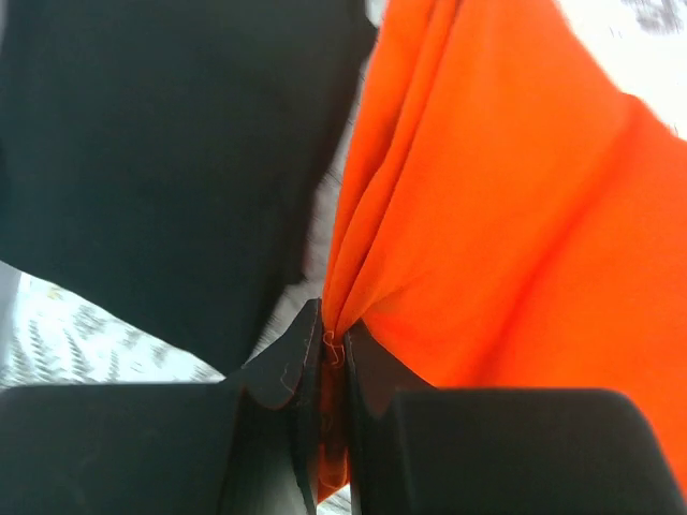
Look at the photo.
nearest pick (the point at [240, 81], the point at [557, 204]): The point at [557, 204]
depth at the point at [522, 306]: 165 millimeters
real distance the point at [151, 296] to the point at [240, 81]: 135 millimeters
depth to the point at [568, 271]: 164 millimeters
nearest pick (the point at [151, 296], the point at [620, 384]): The point at [620, 384]
